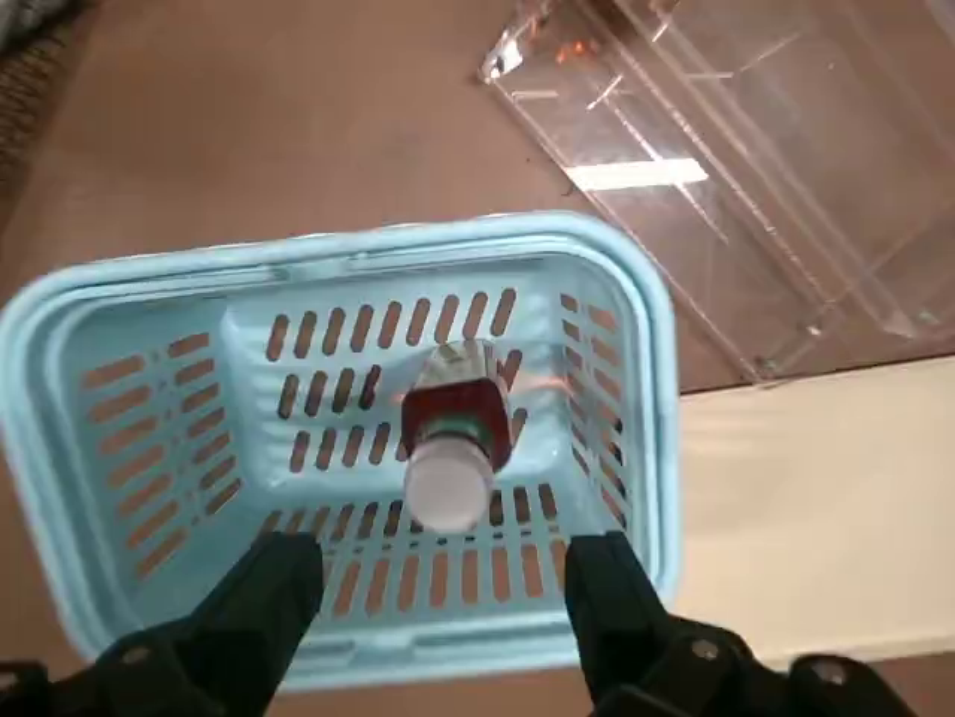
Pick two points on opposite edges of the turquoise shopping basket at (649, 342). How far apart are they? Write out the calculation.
Actual span ≈ 32.2 cm
Opposite edges: (18, 493), (678, 426)
Apparent span = √((678 - 18)² + (493 - 426)²) = 663 px
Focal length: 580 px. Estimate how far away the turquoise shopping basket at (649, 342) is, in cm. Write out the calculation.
Distance from the camera = focal length · actual span / apparent span = 580 · 32.2 / 663 = 28.2 cm
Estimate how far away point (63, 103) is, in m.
0.408
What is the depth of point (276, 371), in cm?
44.8
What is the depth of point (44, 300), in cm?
26.0
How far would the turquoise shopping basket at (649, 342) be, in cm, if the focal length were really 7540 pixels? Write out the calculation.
Distance from the camera = focal length · actual span / apparent span = 7540 · 32.2 / 663 = 366.2 cm
